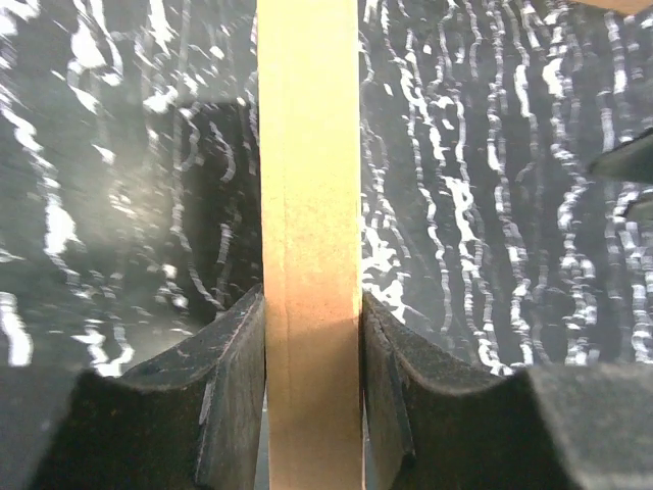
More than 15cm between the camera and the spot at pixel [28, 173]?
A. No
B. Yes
B
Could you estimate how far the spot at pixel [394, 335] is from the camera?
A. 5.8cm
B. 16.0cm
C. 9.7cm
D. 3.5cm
C
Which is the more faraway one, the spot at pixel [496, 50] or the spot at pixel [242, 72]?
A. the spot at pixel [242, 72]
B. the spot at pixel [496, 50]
B
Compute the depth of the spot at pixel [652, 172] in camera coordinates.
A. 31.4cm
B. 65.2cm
A
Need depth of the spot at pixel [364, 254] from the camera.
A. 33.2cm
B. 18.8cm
A
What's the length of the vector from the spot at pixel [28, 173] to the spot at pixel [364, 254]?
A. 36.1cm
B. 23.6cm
B
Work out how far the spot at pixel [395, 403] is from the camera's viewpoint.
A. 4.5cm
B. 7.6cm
B
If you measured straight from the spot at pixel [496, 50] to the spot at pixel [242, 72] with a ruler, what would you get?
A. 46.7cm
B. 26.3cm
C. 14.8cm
B
